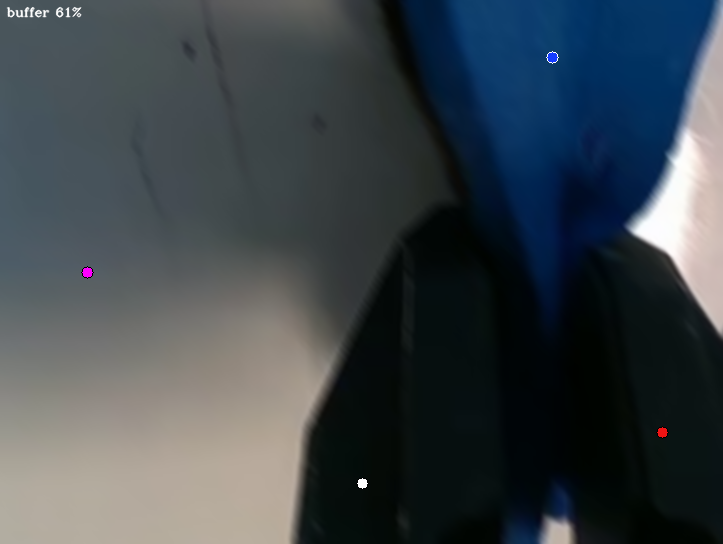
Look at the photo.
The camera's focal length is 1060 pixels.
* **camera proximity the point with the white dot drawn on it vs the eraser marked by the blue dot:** The point with the white dot drawn on it
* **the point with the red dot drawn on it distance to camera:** 8.4 centimeters
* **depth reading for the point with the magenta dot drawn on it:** 12.1 centimeters
